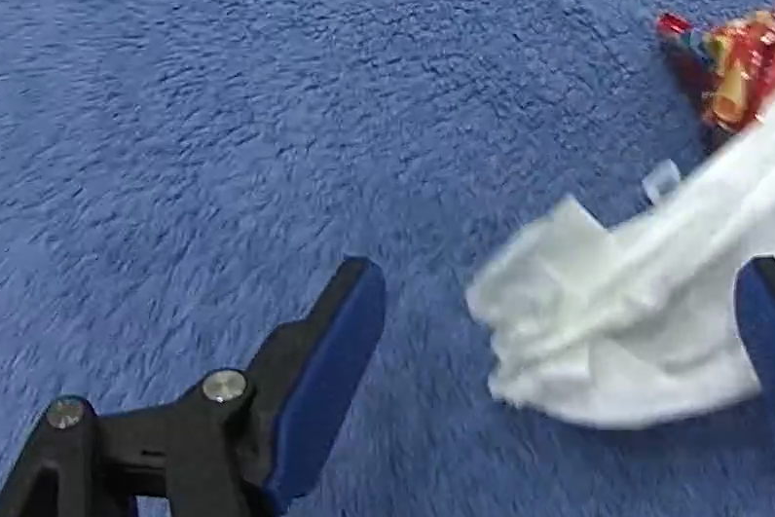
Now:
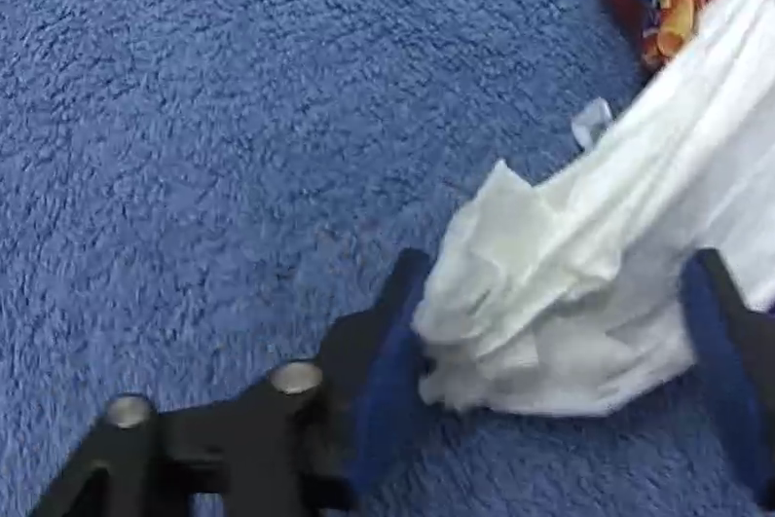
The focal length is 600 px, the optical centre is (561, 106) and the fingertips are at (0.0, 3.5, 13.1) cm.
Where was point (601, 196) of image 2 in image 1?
[656, 239]
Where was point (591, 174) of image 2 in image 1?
[655, 226]
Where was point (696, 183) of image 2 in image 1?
[745, 240]
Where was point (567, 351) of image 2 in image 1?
[615, 369]
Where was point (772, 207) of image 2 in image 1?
out of view
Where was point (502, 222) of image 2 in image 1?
[565, 244]
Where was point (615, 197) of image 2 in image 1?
[669, 242]
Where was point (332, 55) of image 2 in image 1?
[429, 113]
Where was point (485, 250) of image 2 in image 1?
[547, 264]
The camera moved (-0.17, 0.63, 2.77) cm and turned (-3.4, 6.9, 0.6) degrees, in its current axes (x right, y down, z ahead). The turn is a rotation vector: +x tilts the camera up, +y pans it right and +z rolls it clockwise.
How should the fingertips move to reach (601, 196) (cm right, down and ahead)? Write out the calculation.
Same point in image 1: (656, 239)
Lens distortion: too large to triangulate
Depth ≈ 11.6 cm
Right of the camera = (x − centre x) × depth ÷ focal length = (601 − 561) × 11.6 ÷ 600 = 0.8 cm
Down from the camera = (y − centre y) × depth ÷ focal length = (196 − 106) × 11.6 ÷ 600 = 1.7 cm
Offset = (right, down, depth) − fingertips = (0.8, 1.7, 11.6) − (0.0, 3.5, 13.1) = (0.8, -1.8, -1.5) cm
Would closing now pinch that exact spot? no
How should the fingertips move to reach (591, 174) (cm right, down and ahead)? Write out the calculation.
Same point in image 1: (655, 226)
Lens distortion: too large to triangulate
Depth ≈ 11.9 cm
Right of the camera = (x − centre x) × depth ÷ focal length = (591 − 561) × 11.9 ÷ 600 = 0.6 cm
Down from the camera = (y − centre y) × depth ÷ focal length = (174 − 106) × 11.9 ÷ 600 = 1.3 cm
Offset = (right, down, depth) − fingertips = (0.6, 1.3, 11.9) − (0.0, 3.5, 13.1) = (0.6, -2.2, -1.2) cm
Would closing now pinch that exact spot? no
